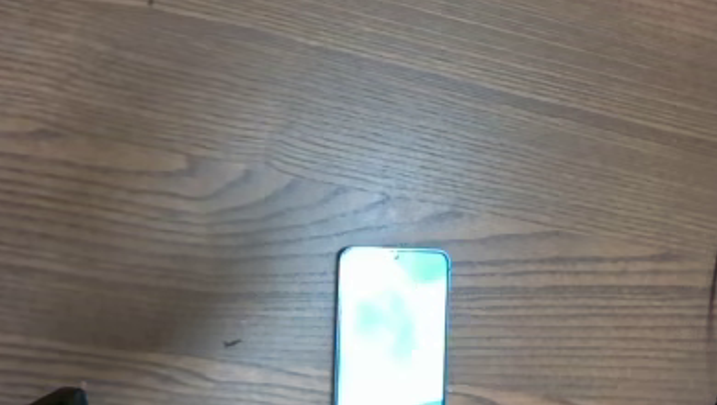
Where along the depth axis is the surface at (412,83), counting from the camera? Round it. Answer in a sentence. Measured from the camera, the surface at (412,83) is 16 inches away.
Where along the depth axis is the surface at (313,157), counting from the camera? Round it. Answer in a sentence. Measured from the camera, the surface at (313,157) is 16 inches away.
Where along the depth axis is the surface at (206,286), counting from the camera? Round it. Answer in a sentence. Measured from the camera, the surface at (206,286) is 15 inches away.
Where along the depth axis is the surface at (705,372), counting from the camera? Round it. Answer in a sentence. Measured from the camera, the surface at (705,372) is 18 inches away.
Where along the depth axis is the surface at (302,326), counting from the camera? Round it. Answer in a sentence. Measured from the camera, the surface at (302,326) is 15 inches away.
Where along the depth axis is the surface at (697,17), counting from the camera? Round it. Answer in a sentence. Measured from the camera, the surface at (697,17) is 18 inches away.
